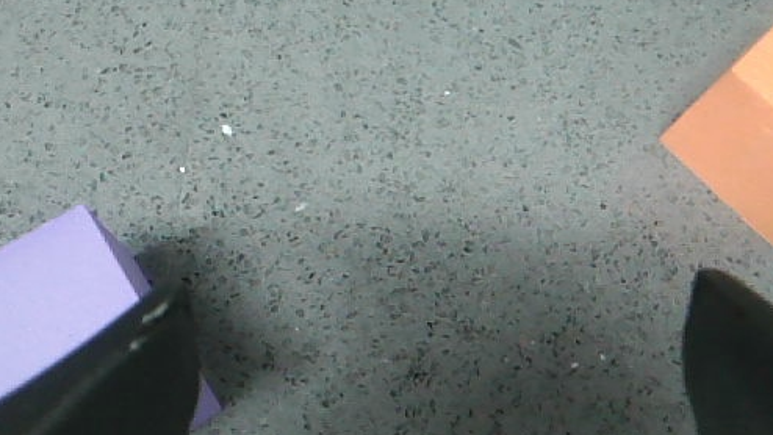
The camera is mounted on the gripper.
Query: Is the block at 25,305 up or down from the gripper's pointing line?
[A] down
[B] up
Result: A
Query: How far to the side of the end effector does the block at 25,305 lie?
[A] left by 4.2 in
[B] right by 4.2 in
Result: A
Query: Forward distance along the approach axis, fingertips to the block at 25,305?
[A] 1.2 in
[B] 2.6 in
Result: B
